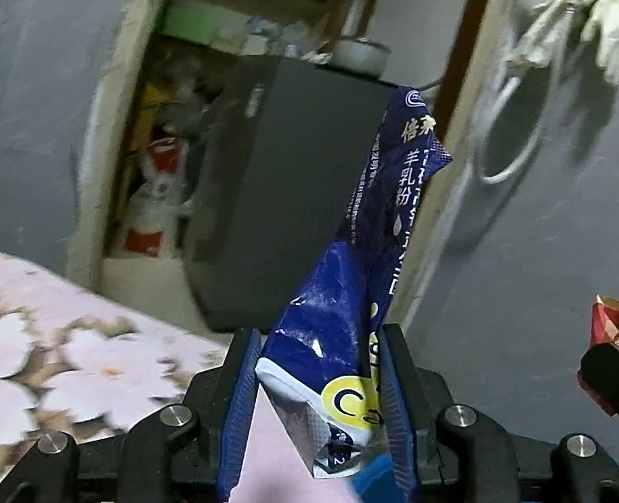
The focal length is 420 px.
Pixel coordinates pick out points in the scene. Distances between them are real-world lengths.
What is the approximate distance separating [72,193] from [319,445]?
66.4 centimetres

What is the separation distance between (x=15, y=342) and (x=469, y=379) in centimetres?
88.4

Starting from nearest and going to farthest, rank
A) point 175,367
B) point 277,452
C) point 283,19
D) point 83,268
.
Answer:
point 277,452, point 175,367, point 83,268, point 283,19

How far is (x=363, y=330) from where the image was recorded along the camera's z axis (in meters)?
0.116

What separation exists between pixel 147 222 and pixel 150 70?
0.578 m

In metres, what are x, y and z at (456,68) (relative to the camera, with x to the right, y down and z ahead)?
(0.341, -0.420, 0.854)

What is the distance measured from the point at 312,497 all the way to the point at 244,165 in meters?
0.932

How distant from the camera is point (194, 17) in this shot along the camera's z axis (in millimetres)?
1479

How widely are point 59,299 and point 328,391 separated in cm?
31.3

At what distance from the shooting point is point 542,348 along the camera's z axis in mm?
715

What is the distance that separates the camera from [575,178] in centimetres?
69.2

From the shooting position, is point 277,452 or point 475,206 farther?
point 475,206

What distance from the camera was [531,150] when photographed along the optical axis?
0.757 m

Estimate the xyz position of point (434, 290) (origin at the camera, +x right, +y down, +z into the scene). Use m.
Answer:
(0.297, 0.095, 0.961)

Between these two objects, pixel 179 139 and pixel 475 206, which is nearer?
pixel 475 206

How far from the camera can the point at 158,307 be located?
50.68 inches

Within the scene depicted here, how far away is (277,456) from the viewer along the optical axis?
0.286m

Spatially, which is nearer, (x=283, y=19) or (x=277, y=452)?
(x=277, y=452)

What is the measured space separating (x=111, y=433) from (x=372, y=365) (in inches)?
8.89

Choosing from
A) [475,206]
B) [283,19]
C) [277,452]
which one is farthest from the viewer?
[283,19]

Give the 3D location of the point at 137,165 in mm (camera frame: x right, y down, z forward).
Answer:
(-653, -319, 1456)

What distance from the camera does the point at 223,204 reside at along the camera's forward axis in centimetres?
119.8

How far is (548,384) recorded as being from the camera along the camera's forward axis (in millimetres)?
684
